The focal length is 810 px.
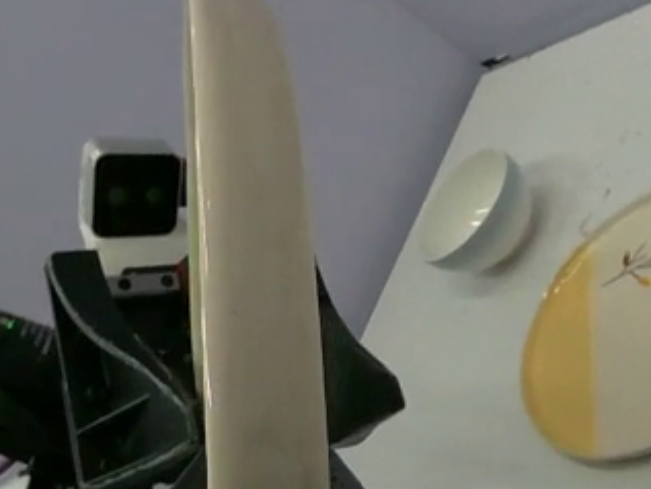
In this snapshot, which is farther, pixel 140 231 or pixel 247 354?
pixel 140 231

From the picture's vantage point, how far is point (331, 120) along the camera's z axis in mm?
963

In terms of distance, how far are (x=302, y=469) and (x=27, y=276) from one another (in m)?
0.776

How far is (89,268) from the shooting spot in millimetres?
326

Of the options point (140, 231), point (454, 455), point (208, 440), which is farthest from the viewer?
point (454, 455)

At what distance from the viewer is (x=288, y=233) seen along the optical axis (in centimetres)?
10.1

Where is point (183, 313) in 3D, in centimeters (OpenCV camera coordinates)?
(-6.4, 3.1, 36.3)

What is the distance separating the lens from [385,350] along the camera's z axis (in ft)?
2.794

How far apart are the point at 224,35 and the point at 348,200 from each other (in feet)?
2.809

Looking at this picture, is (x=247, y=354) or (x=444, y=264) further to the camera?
(x=444, y=264)

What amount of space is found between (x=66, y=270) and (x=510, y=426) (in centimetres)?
40.2

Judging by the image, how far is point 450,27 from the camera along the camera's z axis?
3.298ft

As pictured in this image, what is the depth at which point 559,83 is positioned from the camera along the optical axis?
2.727 feet

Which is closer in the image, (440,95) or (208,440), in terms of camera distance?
(208,440)

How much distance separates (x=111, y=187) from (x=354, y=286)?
61.5 cm

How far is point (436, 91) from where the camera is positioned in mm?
1024

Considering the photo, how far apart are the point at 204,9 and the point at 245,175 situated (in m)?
0.027

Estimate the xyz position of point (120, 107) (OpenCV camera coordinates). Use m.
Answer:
(-0.217, -0.143, 0.860)

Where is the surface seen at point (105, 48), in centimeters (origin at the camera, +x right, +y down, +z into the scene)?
(-23.1, -20.4, 85.8)

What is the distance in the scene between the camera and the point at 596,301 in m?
0.598

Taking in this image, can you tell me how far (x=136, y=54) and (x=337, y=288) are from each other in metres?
0.342

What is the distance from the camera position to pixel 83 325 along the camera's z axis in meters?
0.299

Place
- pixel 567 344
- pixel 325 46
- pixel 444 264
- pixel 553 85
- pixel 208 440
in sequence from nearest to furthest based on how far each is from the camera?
pixel 208 440, pixel 567 344, pixel 444 264, pixel 553 85, pixel 325 46
